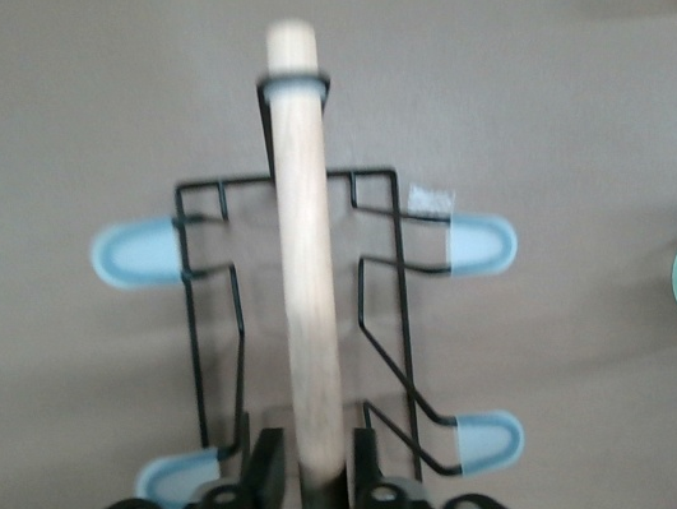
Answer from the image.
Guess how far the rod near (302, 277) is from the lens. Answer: The rod near (302, 277) has a depth from the camera of 0.127 m.
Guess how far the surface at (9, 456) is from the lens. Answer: The surface at (9, 456) has a depth from the camera of 0.290 m.
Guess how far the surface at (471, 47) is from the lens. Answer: The surface at (471, 47) has a depth from the camera of 0.318 m.
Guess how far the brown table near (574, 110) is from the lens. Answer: The brown table near (574, 110) has a depth from the camera of 0.326 m.
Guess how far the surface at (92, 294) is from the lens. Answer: The surface at (92, 294) has a depth from the camera of 0.294 m.
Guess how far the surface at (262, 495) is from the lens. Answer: The surface at (262, 495) has a depth from the camera of 0.123 m.
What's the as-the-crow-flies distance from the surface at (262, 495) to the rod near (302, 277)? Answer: Measured in 3D, the distance from the surface at (262, 495) to the rod near (302, 277) is 0.056 m.
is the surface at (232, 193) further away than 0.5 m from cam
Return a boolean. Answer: false
